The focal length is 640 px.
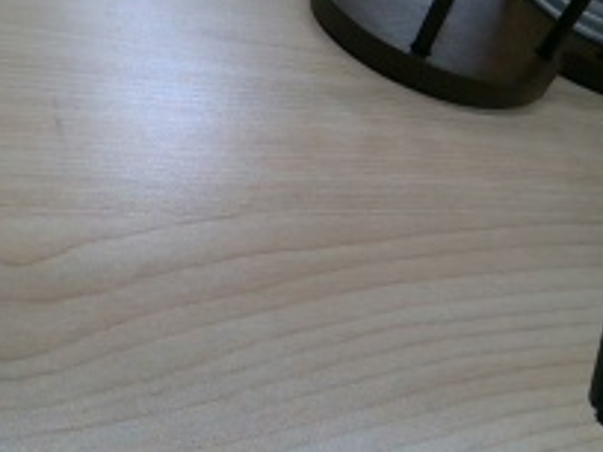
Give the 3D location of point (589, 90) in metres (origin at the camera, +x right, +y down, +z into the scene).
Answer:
(0.125, -0.059, 0.307)

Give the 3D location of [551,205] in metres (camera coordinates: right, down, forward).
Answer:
(0.081, -0.006, 0.227)

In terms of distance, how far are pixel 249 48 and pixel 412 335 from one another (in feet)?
0.419

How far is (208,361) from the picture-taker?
136 mm

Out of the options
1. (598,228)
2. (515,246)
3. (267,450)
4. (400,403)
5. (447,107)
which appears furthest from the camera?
(447,107)

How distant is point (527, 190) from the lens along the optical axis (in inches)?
9.03

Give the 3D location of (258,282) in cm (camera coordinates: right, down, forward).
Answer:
(-1.1, 1.4, 15.8)

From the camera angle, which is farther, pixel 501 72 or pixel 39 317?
pixel 501 72

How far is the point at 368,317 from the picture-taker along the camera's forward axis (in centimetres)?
16.2

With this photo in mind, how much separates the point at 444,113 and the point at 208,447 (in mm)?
168

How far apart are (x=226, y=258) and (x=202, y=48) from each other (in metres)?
0.099

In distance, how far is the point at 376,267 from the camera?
0.176 meters

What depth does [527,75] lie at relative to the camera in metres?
0.267

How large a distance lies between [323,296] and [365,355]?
0.060 ft

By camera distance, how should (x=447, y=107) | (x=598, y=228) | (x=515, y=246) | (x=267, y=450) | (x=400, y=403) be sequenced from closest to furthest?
(x=267, y=450) < (x=400, y=403) < (x=515, y=246) < (x=598, y=228) < (x=447, y=107)

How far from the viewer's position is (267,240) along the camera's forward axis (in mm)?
169

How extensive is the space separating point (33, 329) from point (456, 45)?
0.202 m

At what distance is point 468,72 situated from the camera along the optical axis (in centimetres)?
25.2

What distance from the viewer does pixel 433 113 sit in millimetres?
247

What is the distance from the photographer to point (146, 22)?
22.9 centimetres

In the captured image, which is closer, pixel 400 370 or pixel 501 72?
pixel 400 370

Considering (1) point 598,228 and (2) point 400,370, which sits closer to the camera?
(2) point 400,370

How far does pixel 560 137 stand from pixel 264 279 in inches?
6.23
